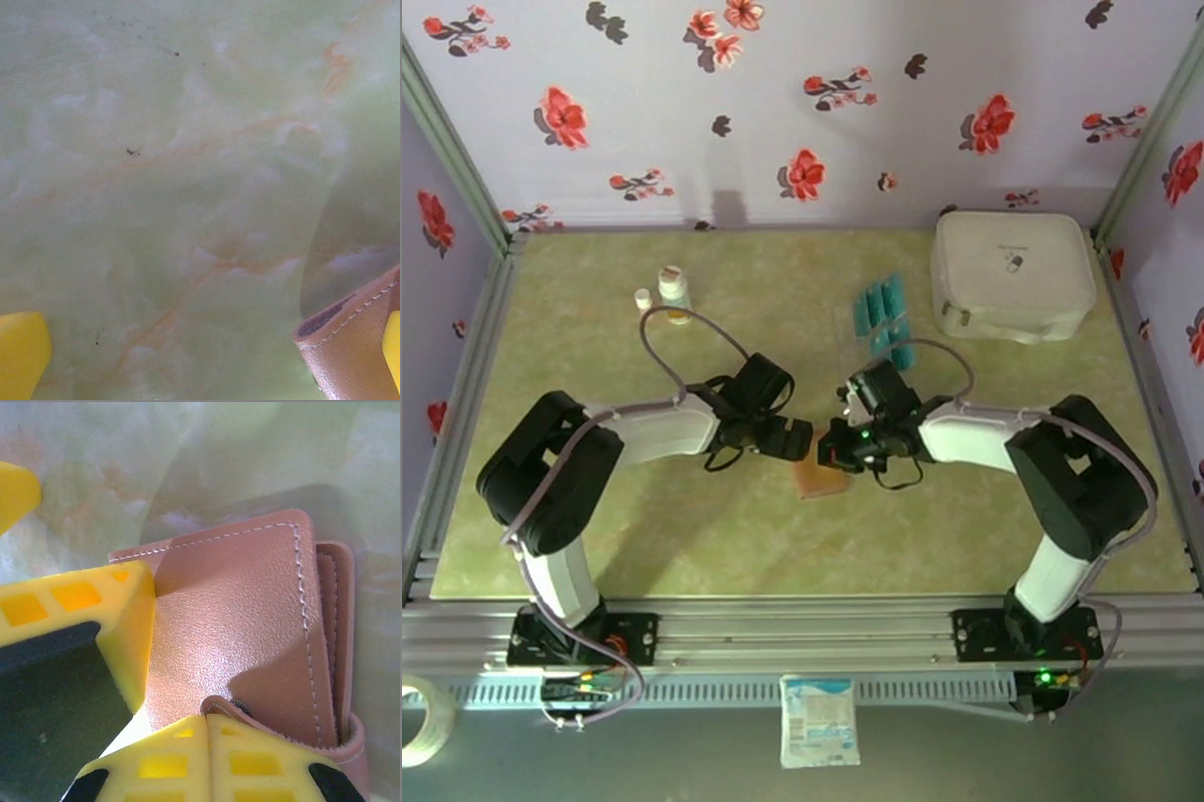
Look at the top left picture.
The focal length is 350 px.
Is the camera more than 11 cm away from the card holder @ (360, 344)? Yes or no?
No.
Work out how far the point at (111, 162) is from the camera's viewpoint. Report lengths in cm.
9.6
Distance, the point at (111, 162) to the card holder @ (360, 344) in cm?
8.3
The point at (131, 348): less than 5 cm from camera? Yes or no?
No.
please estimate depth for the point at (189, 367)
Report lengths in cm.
9.9
